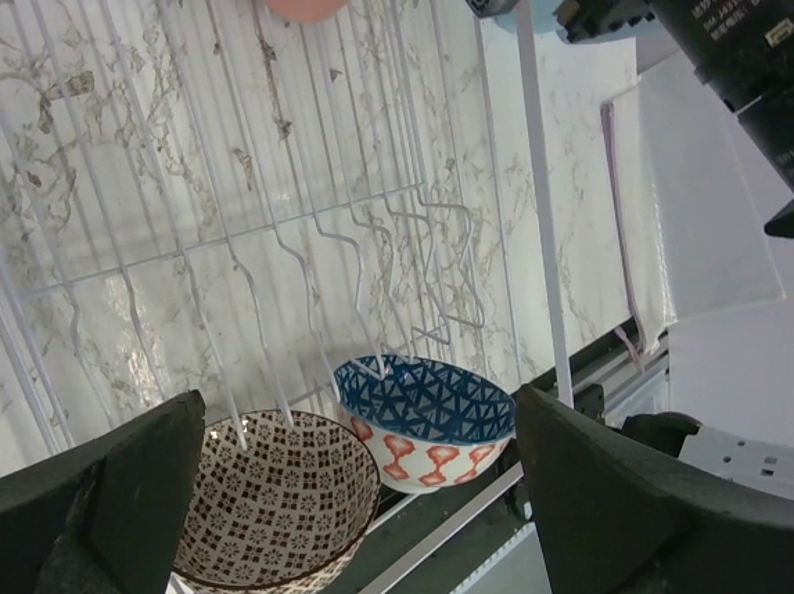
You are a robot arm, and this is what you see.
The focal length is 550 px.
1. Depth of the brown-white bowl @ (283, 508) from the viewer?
315 millimetres
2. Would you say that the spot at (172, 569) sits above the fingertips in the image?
no
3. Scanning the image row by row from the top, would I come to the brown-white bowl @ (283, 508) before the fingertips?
no
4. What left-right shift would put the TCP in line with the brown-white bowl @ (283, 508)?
left 45 millimetres
